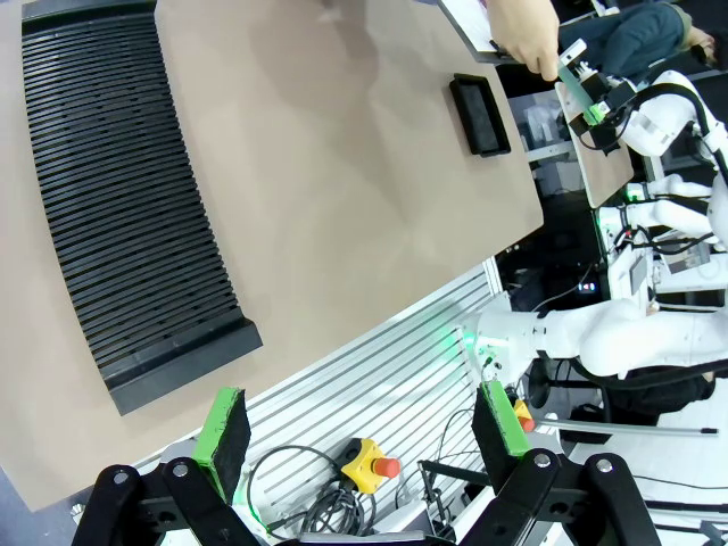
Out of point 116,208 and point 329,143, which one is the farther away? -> point 329,143
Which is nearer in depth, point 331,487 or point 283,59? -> point 283,59
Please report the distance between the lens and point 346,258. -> about 60.0 centimetres
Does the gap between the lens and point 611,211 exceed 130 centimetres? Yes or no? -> yes
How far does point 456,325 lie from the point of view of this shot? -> about 98.3 centimetres
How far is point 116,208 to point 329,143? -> about 32.7 centimetres
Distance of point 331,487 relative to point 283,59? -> about 73.8 centimetres
